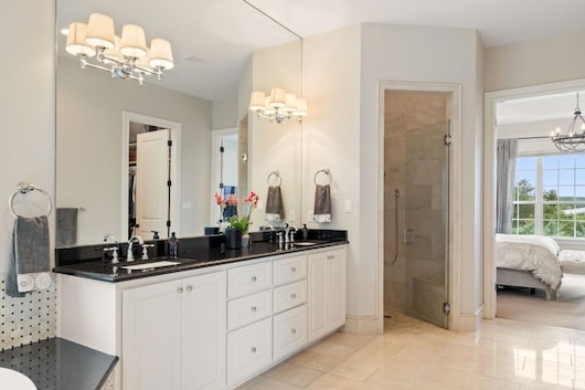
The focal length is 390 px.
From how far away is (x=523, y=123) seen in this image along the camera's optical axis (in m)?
7.82

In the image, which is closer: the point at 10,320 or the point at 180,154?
the point at 10,320

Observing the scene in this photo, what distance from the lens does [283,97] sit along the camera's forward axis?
377cm

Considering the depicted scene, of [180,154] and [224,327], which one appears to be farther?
[180,154]

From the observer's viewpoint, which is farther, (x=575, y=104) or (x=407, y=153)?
(x=575, y=104)

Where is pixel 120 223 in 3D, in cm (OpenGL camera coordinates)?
(-109, -18, -248)

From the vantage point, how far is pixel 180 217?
285cm

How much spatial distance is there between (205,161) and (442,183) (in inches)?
96.7

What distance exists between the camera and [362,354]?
328cm

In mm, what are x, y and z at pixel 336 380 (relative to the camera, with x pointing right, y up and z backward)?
(307, -1312, -2767)

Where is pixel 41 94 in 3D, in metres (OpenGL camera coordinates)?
(-1.33, 0.53, -2.08)

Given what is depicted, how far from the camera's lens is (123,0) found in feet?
8.25

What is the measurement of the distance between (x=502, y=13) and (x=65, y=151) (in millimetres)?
3750

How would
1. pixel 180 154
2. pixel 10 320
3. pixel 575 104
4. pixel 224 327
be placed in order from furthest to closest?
pixel 575 104
pixel 180 154
pixel 224 327
pixel 10 320

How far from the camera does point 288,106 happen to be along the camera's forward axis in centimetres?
382

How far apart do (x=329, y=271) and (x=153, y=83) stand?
2110 mm

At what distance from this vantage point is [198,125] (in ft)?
9.94

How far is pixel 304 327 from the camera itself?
3.19 m

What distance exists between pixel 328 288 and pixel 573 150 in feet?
20.4

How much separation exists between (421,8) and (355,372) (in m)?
3.09

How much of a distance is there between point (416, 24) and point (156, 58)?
2543 mm

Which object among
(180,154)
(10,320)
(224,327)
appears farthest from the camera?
(180,154)

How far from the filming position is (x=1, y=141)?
1934 millimetres
